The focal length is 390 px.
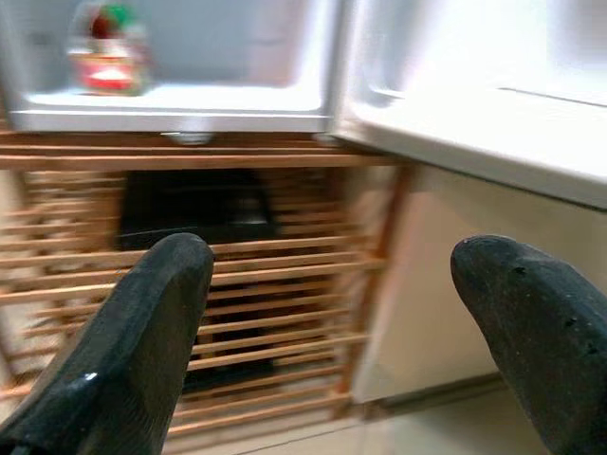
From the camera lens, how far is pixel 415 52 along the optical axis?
40.5 cm

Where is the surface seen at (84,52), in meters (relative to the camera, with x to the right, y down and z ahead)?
(-0.263, -0.208, 0.460)

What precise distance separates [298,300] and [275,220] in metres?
0.19

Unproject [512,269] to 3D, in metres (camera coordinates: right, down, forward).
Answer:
(0.042, 0.009, 0.077)

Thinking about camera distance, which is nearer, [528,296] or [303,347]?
[528,296]

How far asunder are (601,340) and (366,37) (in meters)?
0.46

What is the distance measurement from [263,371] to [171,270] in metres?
0.82

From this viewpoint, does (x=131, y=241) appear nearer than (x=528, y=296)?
No

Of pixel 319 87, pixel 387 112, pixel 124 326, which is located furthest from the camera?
pixel 319 87

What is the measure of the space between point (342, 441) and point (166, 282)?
36.48 inches

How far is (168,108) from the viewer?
1.582 feet

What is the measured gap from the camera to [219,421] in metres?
0.82

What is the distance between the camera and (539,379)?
71 millimetres

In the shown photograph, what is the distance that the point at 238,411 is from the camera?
86.6 centimetres

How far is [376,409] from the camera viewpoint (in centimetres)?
91.8

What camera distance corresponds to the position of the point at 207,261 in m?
0.10

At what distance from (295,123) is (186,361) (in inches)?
18.91

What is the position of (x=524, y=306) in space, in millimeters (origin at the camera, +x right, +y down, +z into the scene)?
(43, 16, 73)

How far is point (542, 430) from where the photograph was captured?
0.07 metres

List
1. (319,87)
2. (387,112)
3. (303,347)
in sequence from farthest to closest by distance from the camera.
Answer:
(303,347)
(319,87)
(387,112)

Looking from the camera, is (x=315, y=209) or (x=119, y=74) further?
(x=315, y=209)

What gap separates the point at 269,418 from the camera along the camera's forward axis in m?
0.88

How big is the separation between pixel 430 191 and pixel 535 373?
497 millimetres
